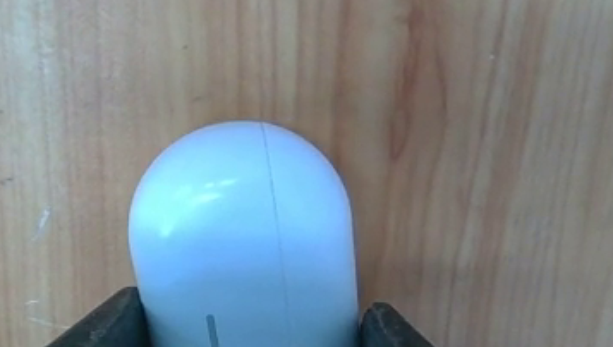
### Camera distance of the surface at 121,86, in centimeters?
Relative to the camera, the surface at 121,86 sits at a depth of 13.7 cm.

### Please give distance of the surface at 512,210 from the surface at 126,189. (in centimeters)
Straight-line distance, the surface at 512,210 to the surface at 126,189: 7.7 cm.

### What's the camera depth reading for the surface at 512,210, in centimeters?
The surface at 512,210 lies at roughly 14.8 cm from the camera.

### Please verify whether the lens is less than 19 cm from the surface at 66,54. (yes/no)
Yes

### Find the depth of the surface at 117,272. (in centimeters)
The depth of the surface at 117,272 is 14.9 cm.

